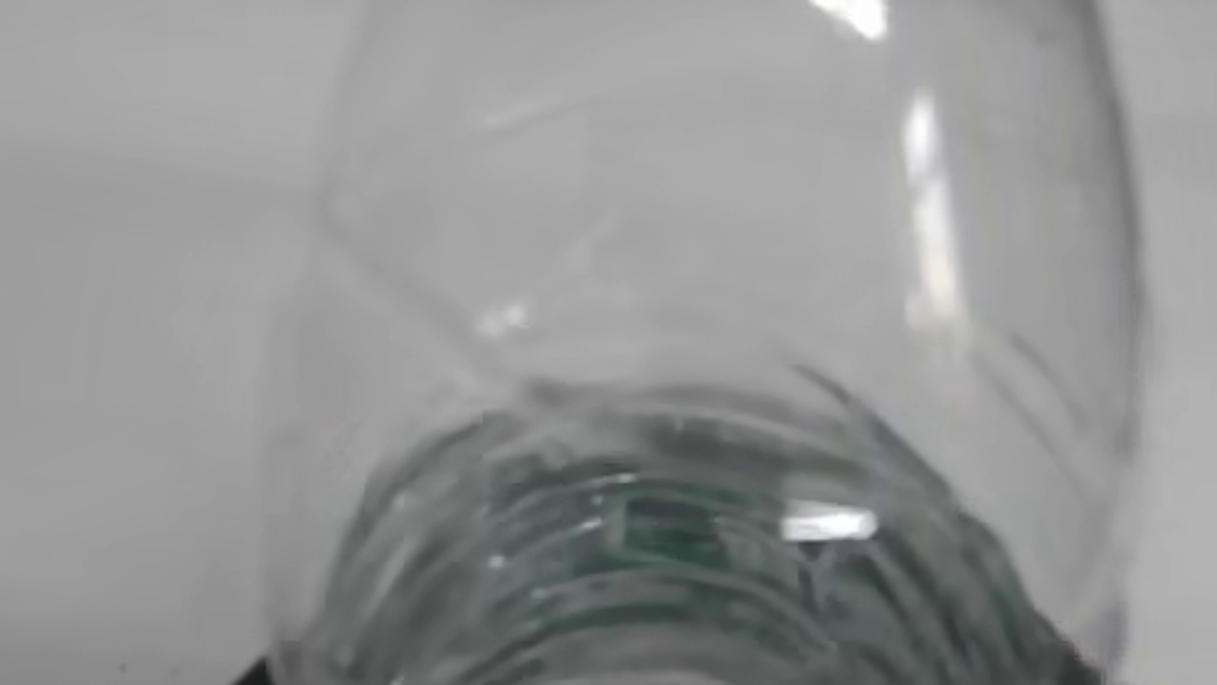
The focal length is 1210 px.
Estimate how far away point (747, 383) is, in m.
0.281
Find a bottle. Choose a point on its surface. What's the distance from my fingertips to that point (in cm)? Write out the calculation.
Where the fingertips would meet: at (668, 682), depth ~ 12.0 cm
Bottle: at (715, 393), depth ~ 27.6 cm
Forward = object depth - fingertip depth = 27.6 - 12.0 = 15.6 cm
Right of the fingertips ~ 1.4 cm
Down from the fingertips ~ -2.0 cm
Total distance = sqrt(forward**2 + right**2 + down**2) = sqrt(15.6**2 + 1.4**2 + (-2.0)**2) = 15.8 cm
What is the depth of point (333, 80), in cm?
40.4
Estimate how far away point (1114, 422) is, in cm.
28.1
